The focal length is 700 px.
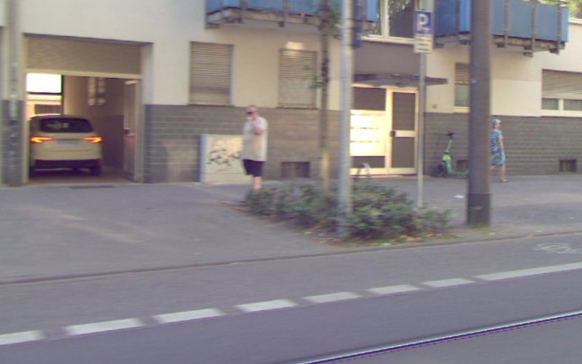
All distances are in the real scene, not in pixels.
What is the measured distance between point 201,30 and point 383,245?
8333 millimetres

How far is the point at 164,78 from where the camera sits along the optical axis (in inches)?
601

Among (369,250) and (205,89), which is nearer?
(369,250)

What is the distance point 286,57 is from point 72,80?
920 centimetres

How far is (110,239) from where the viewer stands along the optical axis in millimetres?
8886

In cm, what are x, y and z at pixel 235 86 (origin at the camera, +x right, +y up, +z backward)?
(-127, 212, -1606)

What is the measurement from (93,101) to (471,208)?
1254cm

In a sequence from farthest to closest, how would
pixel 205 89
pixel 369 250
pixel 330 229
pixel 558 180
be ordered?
1. pixel 558 180
2. pixel 205 89
3. pixel 330 229
4. pixel 369 250

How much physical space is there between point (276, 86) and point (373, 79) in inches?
111

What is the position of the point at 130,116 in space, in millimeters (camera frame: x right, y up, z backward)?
(-3507, 1391, -15409)

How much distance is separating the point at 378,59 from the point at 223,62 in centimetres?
431

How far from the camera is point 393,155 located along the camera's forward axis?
61.5 ft

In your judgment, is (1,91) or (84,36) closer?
(1,91)

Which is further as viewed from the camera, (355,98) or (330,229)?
(355,98)

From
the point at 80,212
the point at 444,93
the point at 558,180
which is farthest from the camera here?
the point at 444,93

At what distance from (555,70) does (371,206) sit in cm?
1256

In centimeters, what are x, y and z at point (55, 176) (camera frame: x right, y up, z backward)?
(-508, 13, -1537)

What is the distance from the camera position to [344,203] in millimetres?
9819

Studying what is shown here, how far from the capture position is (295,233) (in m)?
9.56

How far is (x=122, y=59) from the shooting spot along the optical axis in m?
15.3

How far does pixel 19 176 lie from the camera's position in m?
14.6

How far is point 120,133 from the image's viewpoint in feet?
54.4

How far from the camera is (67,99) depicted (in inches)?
933
